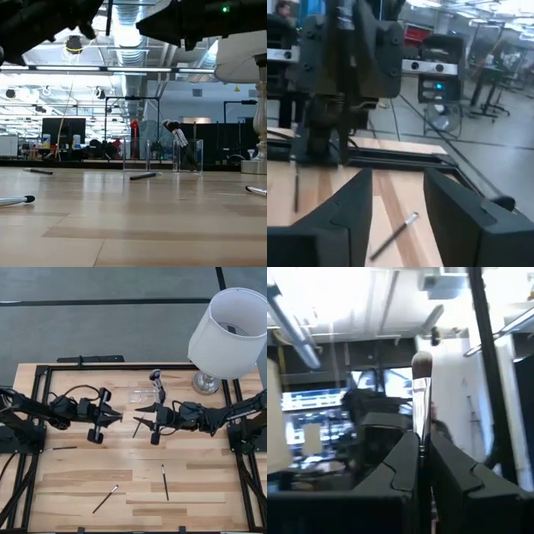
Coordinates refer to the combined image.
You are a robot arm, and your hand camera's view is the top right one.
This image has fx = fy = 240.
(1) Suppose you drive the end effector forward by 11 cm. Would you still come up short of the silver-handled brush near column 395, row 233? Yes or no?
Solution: yes
